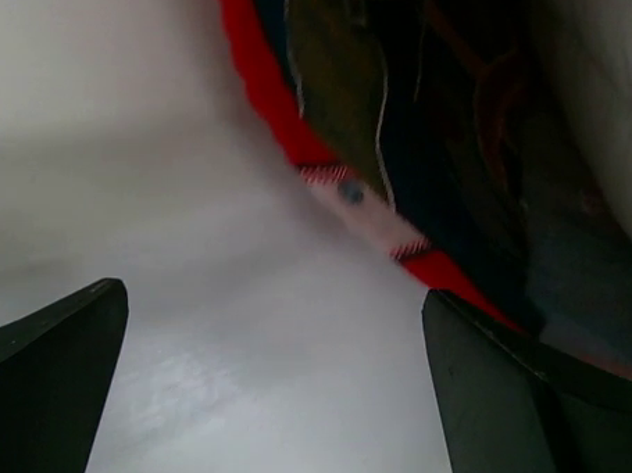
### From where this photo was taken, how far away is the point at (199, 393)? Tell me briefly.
Somewhere near 24.4 cm.

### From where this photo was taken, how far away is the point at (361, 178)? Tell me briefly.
Somewhere near 23.0 cm.

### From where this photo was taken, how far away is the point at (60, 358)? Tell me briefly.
Somewhere near 10.9 cm.

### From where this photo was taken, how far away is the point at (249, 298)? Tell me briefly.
Somewhere near 26.1 cm.

